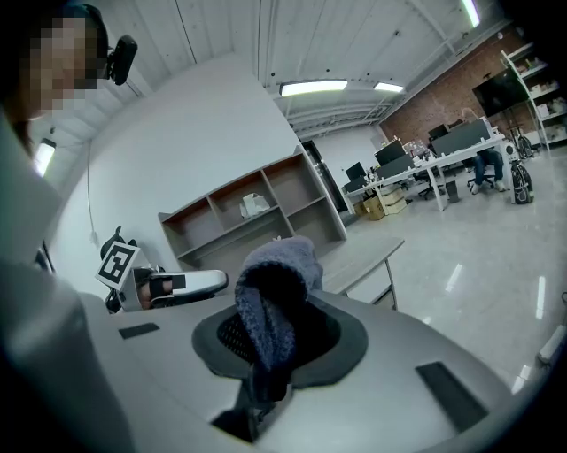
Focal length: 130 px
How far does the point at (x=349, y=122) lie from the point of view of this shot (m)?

About 3.255 m

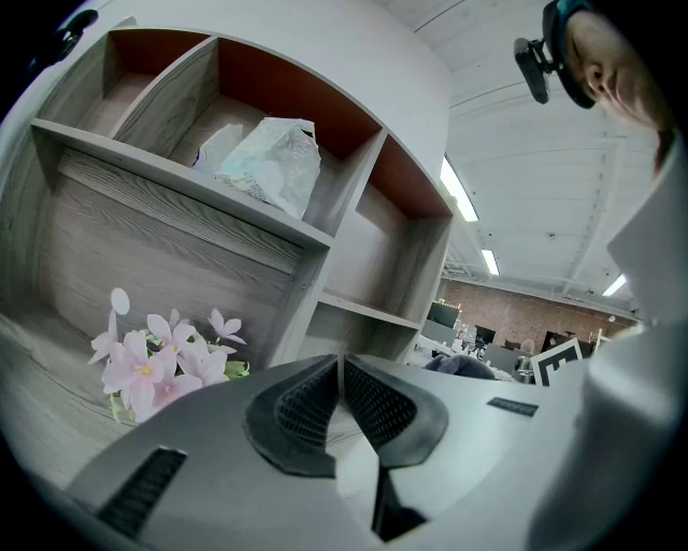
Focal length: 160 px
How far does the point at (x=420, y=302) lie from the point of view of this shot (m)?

About 0.331 m

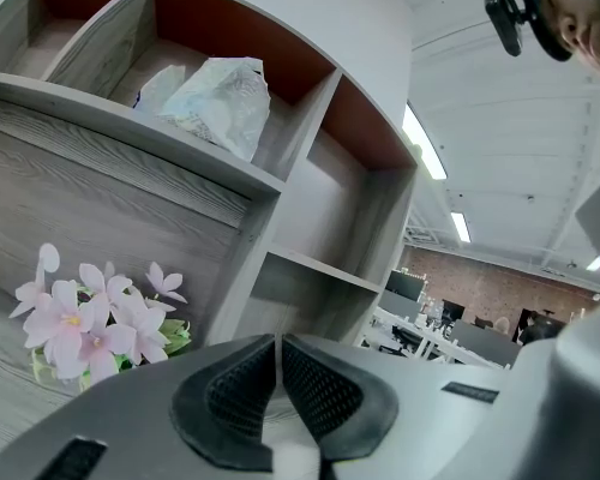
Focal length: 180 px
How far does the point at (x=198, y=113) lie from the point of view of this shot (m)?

About 0.123 m

